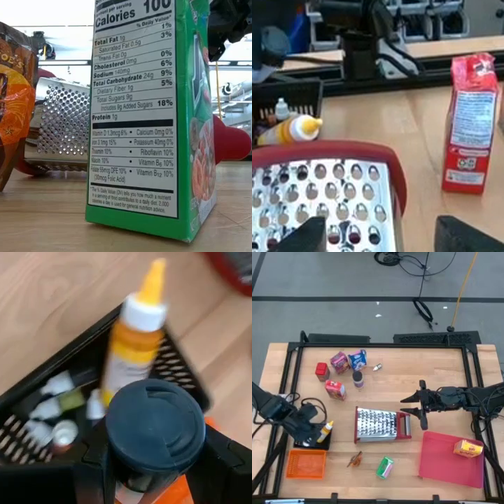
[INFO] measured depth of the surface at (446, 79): 0.651 m
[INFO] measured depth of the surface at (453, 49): 0.756 m
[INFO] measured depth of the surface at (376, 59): 0.632 m
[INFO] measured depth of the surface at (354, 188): 0.284 m
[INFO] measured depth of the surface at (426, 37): 2.343 m
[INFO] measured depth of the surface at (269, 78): 0.613 m
